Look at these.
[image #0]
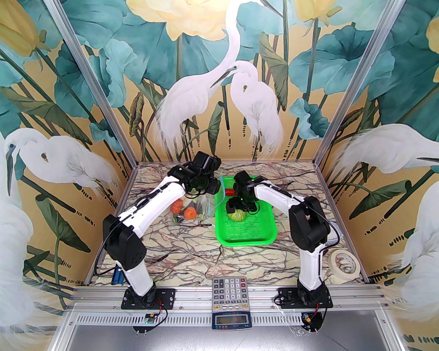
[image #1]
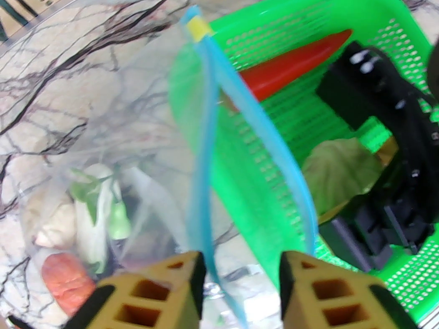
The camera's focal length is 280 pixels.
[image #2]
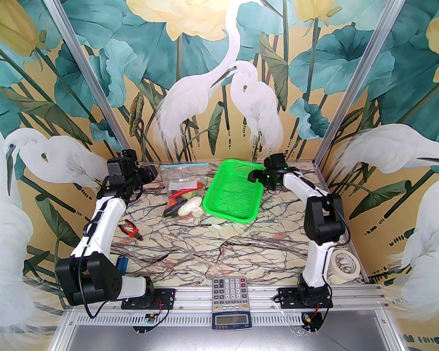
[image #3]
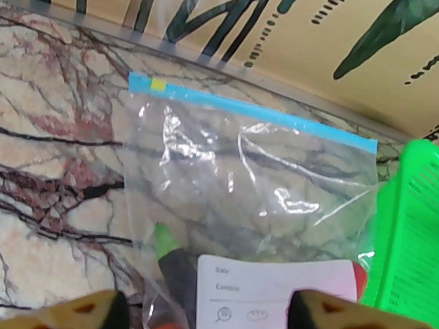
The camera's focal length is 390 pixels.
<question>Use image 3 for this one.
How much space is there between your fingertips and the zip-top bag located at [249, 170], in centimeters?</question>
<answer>roughly 34.8 centimetres</answer>
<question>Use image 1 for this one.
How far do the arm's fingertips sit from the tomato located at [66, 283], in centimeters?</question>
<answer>roughly 26.7 centimetres</answer>
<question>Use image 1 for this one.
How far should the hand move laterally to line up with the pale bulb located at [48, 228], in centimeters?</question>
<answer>22.7 centimetres to the left</answer>
